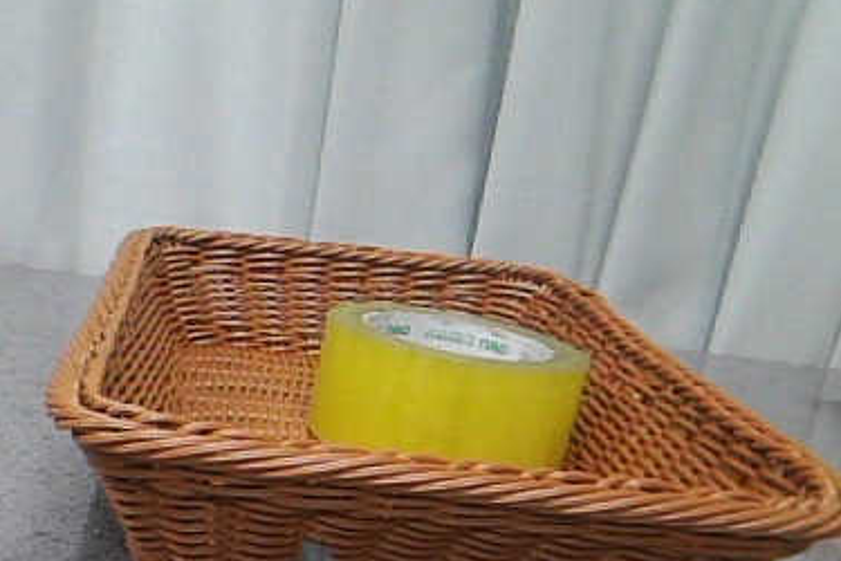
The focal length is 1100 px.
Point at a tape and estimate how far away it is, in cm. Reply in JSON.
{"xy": [411, 380], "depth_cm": 41.7}
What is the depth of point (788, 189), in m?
0.774
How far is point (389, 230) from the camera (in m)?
0.770
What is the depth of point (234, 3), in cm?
71.5
